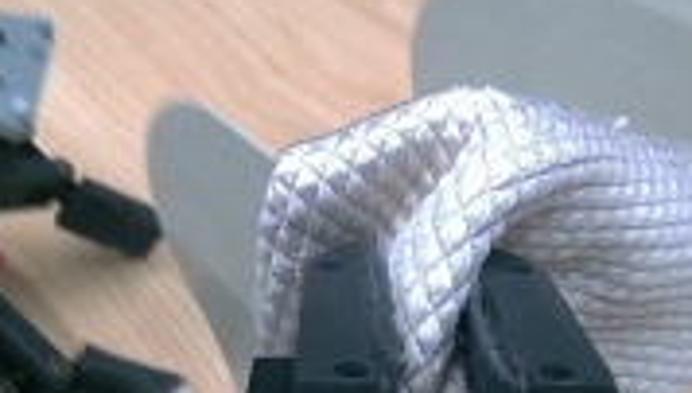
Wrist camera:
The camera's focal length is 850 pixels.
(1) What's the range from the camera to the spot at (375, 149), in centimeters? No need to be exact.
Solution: 11 cm
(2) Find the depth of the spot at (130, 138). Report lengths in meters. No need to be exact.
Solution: 0.41 m
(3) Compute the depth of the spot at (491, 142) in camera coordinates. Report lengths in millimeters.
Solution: 109 mm
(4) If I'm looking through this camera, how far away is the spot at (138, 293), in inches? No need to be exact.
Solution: 13 in
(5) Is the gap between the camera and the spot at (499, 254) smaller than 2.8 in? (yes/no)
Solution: no
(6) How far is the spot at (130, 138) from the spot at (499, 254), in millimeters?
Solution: 332 mm
